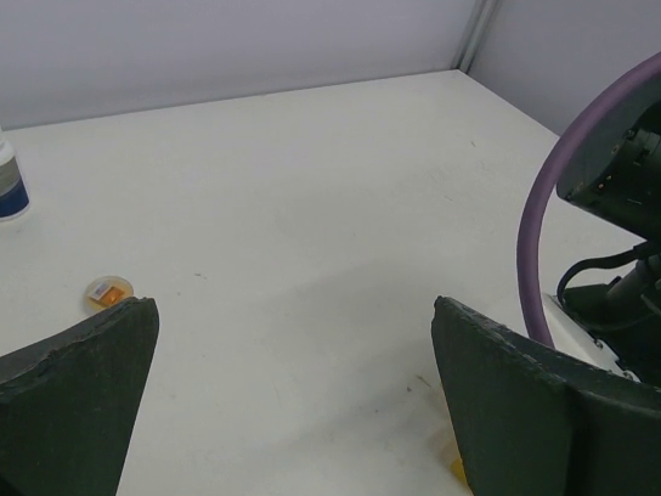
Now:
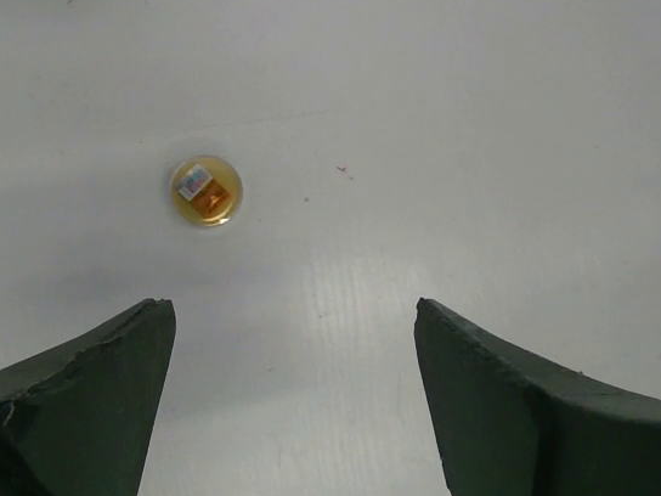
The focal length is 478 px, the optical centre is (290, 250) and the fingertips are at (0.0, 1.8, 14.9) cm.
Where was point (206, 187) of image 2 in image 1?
[108, 290]
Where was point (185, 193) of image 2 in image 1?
[95, 297]
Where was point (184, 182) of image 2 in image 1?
[94, 292]
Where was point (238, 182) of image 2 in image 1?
[129, 284]
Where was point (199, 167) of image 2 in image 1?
[104, 282]
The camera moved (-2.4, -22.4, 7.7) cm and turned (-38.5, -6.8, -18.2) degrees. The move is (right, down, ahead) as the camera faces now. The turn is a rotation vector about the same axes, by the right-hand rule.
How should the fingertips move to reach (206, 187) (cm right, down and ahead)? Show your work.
Same point in image 1: (108, 290)
Lens distortion: small
Without the rotation = (108, 290) rotated by (38.5, 6.8, 18.2) degrees = (192, -126)
Shift in y = -126 − 187 = -313 px
Pixels from centre = -126 − 250 = -376 px
Depth = (focal length × move down − pixels from centre × move ahead) ÷ shift = (478 × (-22.4) − (-376) × 7.7) ÷ (-313) = (-10707.2 − (-2895.2)) ÷ (-313) = -7812 ÷ (-313) = 25.0 cm
Right of the camera = (x − centre x) × depth ÷ focal length = (206 − 290) × 25.0 ÷ 478 = -4.4 cm
Down from the camera = (y − centre y) × depth ÷ focal length = (187 − 250) × 25.0 ÷ 478 = -3.3 cm
Offset = (right, down, depth) − fingertips = (-4.4, -3.3, 25.0) − (0.0, 1.8, 14.9) = (-4.4, -5.1, 10.1) cm
If I closed now, would that point be between the fingertips? no
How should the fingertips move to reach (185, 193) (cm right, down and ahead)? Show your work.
Same point in image 1: (95, 297)
Lens distortion: small
Without the rotation = (95, 297) rotated by (38.5, 6.8, 18.2) degrees = (176, -121)
Shift in y = -121 − 193 = -314 px
Pixels from centre = -121 − 250 = -371 px
Depth = (focal length × move down − pixels from centre × move ahead) ÷ shift = (478 × (-22.4) − (-371) × 7.7) ÷ (-314) = (-10707.2 − (-2856.7)) ÷ (-314) = -7850.5 ÷ (-314) = 25.0 cm
Right of the camera = (x − centre x) × depth ÷ focal length = (185 − 290) × 25.0 ÷ 478 = -5.5 cm
Down from the camera = (y − centre y) × depth ÷ focal length = (193 − 250) × 25.0 ÷ 478 = -3.0 cm
Offset = (right, down, depth) − fingertips = (-5.5, -3.0, 25.0) − (0.0, 1.8, 14.9) = (-5.5, -4.8, 10.1) cm
If I closed now, would that point be between the fingertips? no
